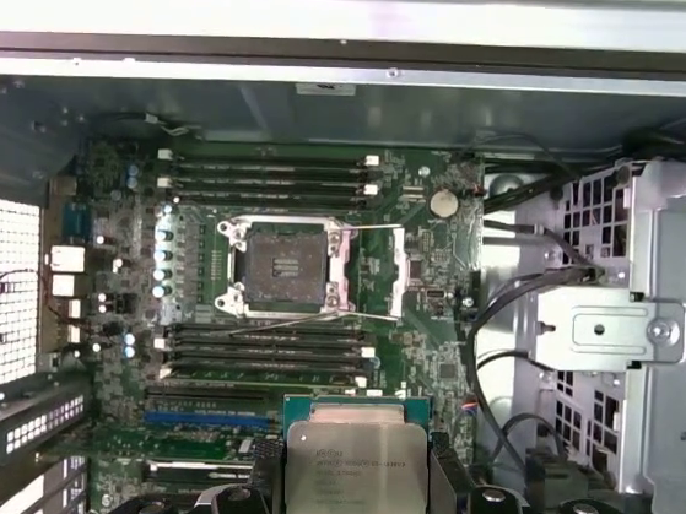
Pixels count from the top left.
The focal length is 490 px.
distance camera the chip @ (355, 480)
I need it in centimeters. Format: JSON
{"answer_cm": 14.6}

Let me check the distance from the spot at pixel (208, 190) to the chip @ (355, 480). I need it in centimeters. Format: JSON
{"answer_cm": 26.1}

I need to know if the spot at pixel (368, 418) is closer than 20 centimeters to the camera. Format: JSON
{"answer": true}

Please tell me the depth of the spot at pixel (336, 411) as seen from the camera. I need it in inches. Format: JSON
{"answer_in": 6.0}

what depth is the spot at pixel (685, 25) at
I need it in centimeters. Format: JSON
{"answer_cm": 21.1}

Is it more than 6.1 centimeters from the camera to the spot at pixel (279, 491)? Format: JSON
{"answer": true}

